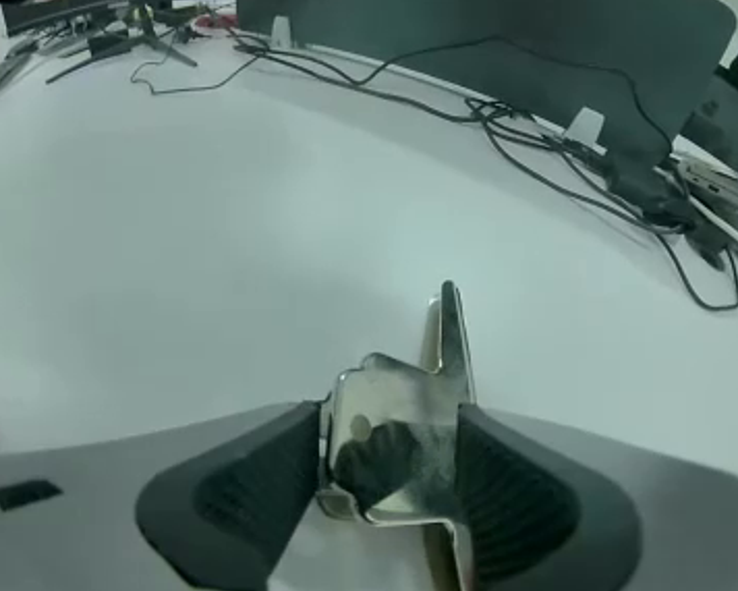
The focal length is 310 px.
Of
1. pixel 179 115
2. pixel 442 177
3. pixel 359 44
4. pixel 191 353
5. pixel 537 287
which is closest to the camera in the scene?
pixel 191 353

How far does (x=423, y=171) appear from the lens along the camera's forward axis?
0.880ft

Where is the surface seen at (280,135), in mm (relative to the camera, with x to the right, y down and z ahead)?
(-91, -158, 283)

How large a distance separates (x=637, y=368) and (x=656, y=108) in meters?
0.342

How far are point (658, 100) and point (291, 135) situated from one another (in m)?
0.445

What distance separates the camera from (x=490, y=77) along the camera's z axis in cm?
35.8

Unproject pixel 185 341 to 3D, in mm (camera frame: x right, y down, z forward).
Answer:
(-101, 27, 162)

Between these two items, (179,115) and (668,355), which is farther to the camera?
(179,115)

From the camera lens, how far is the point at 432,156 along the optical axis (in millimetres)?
285

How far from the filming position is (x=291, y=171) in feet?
0.822

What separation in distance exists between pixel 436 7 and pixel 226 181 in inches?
15.05

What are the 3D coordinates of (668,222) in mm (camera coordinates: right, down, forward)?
(279, -59, 213)

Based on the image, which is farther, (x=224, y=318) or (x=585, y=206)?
(x=585, y=206)

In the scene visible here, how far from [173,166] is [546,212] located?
34.3 centimetres

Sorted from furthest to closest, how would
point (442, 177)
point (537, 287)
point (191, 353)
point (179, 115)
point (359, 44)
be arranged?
point (359, 44) > point (179, 115) > point (442, 177) > point (537, 287) > point (191, 353)

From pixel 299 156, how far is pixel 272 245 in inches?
4.39

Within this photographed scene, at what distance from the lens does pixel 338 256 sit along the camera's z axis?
20.3 cm

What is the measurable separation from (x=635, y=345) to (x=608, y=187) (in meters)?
0.216

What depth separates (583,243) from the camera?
23.2 cm

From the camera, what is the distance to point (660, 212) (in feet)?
0.706

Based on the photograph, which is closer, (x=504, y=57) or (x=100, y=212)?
(x=100, y=212)

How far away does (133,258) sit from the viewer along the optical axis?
0.187 metres

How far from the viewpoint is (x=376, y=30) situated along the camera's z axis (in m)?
0.390
